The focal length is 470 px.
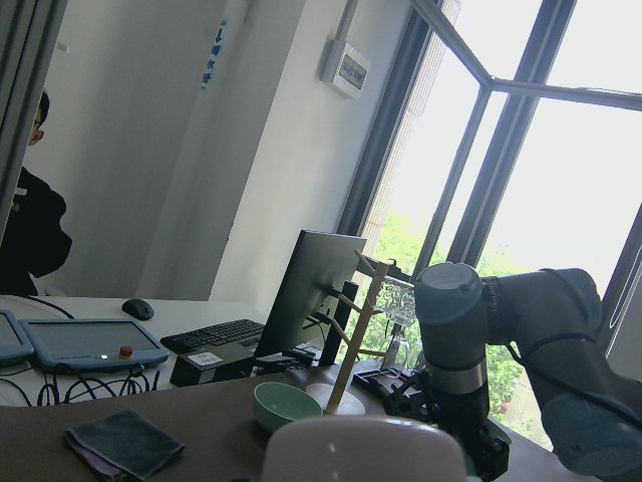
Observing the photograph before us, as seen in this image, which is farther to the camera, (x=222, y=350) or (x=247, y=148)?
(x=247, y=148)

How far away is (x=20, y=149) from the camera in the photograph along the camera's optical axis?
556 mm

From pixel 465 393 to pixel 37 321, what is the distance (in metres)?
1.016

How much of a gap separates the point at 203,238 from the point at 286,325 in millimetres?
1643

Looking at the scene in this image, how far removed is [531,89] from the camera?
1.384 metres

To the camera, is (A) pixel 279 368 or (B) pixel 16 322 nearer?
(B) pixel 16 322

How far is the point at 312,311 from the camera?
50.28 inches

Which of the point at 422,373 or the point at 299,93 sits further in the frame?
the point at 299,93

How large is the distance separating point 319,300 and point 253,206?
1.467 meters

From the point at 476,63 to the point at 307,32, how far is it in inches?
54.95

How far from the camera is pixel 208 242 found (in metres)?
2.652

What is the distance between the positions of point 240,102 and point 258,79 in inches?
6.41

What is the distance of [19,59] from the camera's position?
545mm

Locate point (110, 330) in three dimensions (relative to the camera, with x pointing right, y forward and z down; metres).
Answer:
(-0.549, 1.216, 0.227)

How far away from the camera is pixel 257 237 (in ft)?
9.103

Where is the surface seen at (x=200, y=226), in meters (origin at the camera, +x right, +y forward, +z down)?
(-0.699, 2.691, -0.100)

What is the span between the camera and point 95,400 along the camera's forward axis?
757mm

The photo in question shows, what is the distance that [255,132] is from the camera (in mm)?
2544

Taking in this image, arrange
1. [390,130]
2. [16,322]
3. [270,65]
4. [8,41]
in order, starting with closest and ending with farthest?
[8,41] → [16,322] → [270,65] → [390,130]

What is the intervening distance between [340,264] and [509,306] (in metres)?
0.799

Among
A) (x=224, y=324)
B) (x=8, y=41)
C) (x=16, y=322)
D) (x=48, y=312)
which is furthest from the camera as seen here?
(x=224, y=324)

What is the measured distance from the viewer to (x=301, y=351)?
4.965 feet

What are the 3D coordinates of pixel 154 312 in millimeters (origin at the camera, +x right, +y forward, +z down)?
(-541, 1518, 224)
